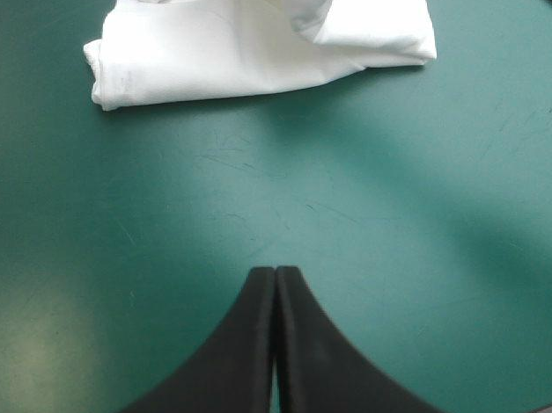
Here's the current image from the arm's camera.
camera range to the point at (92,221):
33.1 cm
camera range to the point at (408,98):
36.6 cm
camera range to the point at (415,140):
36.3 cm
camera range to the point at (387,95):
36.5 cm
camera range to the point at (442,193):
35.9 cm
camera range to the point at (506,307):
35.3 cm
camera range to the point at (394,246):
35.0 cm
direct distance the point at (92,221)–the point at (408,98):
27.3 cm
